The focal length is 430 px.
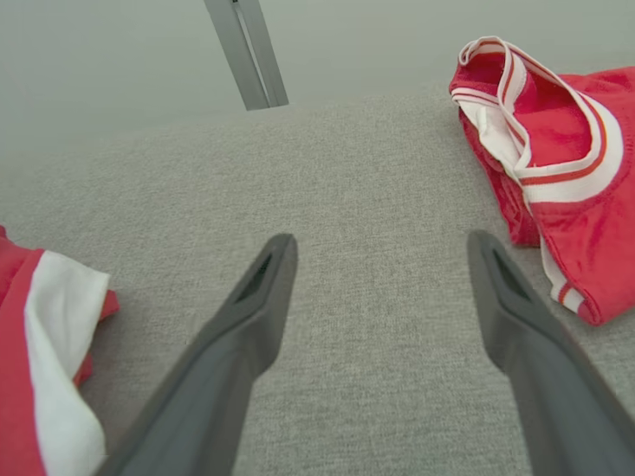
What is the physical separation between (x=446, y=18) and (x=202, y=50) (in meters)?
0.380

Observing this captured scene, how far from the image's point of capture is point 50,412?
14.8 cm

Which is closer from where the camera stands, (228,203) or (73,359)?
(73,359)

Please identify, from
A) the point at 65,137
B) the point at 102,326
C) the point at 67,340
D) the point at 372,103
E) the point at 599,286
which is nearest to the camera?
the point at 599,286

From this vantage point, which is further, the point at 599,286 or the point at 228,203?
the point at 228,203

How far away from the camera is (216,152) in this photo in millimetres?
350

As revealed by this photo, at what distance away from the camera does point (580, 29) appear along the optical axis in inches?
23.11

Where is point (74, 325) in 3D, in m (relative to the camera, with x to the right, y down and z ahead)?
(-0.098, 0.035, 0.185)

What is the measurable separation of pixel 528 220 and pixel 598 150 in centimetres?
5.1

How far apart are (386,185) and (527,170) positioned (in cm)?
9.8

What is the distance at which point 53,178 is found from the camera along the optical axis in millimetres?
383

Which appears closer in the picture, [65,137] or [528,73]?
[528,73]

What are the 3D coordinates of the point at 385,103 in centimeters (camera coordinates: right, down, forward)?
(6.0, -11.7, 36.4)

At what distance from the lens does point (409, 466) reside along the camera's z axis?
0.151 meters

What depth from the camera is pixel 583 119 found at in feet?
0.742

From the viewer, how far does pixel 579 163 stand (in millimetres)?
174

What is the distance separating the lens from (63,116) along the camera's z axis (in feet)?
2.554

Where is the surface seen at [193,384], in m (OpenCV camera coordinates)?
(-0.019, 0.023, 0.070)

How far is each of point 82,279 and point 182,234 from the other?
75 millimetres

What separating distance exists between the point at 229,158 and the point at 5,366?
209 mm

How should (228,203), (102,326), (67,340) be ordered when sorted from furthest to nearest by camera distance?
(228,203)
(102,326)
(67,340)

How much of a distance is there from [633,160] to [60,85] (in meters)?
0.826

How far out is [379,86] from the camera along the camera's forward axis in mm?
683
